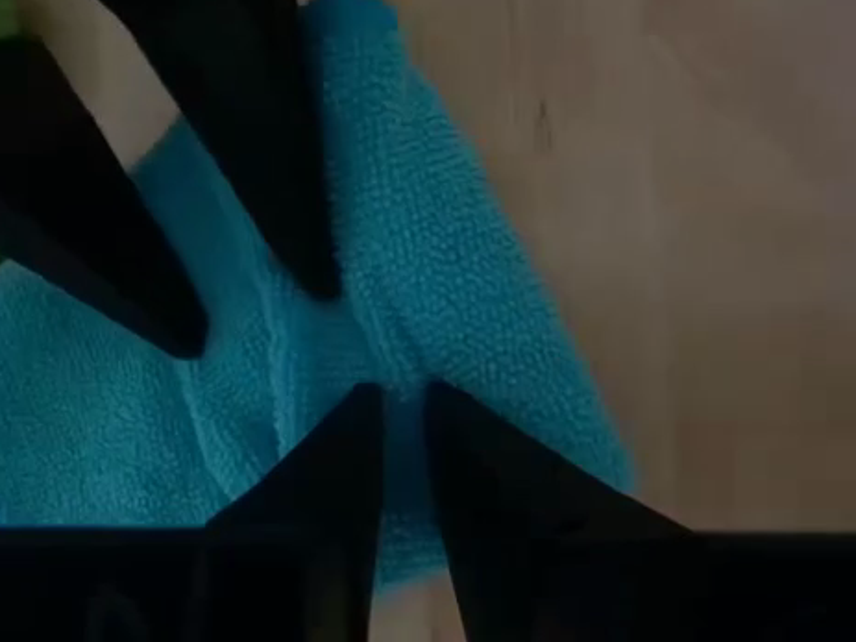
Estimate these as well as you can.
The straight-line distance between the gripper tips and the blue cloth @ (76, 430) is 0.084 meters.
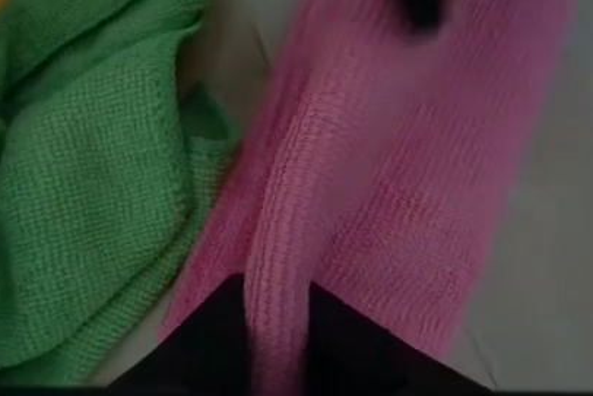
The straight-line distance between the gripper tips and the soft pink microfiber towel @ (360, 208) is 0.032 meters.
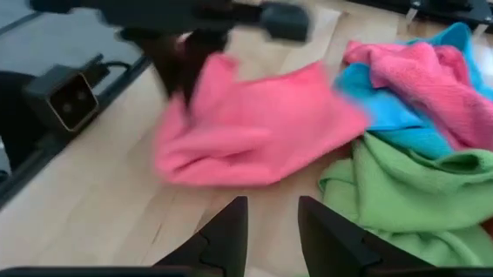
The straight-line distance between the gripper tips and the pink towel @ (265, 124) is 0.137 meters.
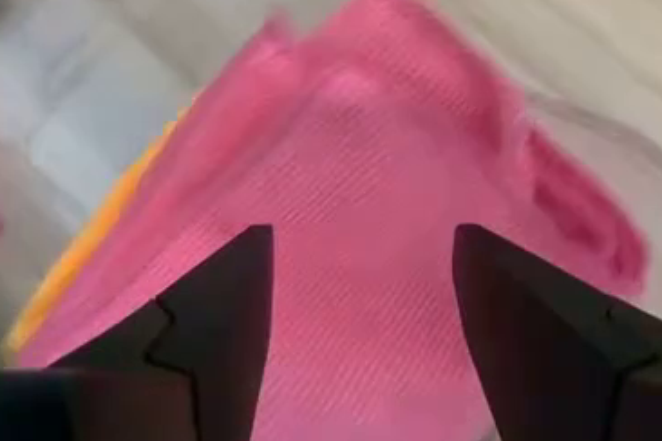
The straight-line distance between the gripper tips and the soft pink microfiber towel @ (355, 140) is 0.045 meters.
